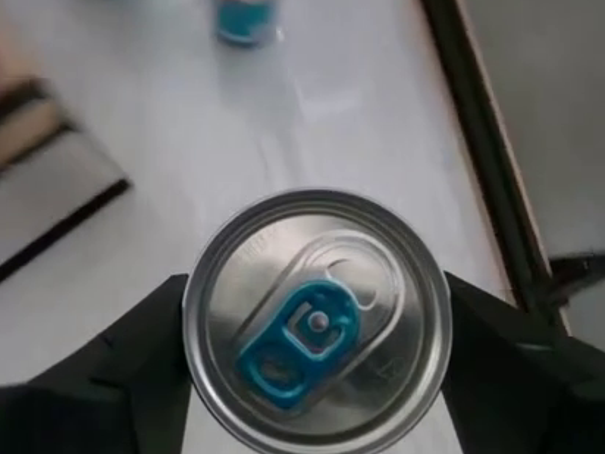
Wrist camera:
checking depth order, the point at <307, 141> or the point at <544, 382> nearer the camera? Answer: The point at <544, 382>
quick check: the point at <225, 38> or the can at pixel <317, 325> closer to cam? Answer: The can at pixel <317, 325>
So how far away from us is the point at <513, 310> in this picture? Answer: About 94 millimeters
Is the point at <245, 46> more than 780 millimeters from where the picture was taken? (Y/N) Answer: N
Estimate the real-world distance between the can at pixel <317, 325> and the point at <544, 382>. Answer: About 37 millimeters
Estimate the camera's range to the point at <420, 306>. Answer: About 94 millimeters
Calculate the distance from the point at <307, 141> to the point at <420, 306>. Answer: About 293 millimeters
